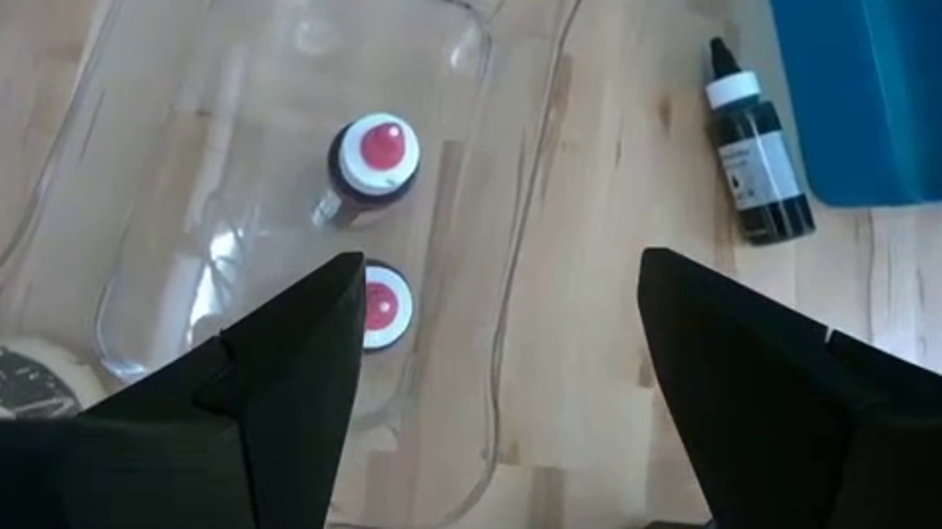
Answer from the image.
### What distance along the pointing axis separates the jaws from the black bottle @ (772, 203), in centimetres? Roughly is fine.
Approximately 22 centimetres.

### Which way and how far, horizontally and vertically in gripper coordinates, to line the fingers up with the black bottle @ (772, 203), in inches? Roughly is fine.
6 inches to the right / 3 inches down.

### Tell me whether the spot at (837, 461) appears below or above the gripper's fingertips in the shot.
Below.

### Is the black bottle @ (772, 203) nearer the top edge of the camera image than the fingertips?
Yes.

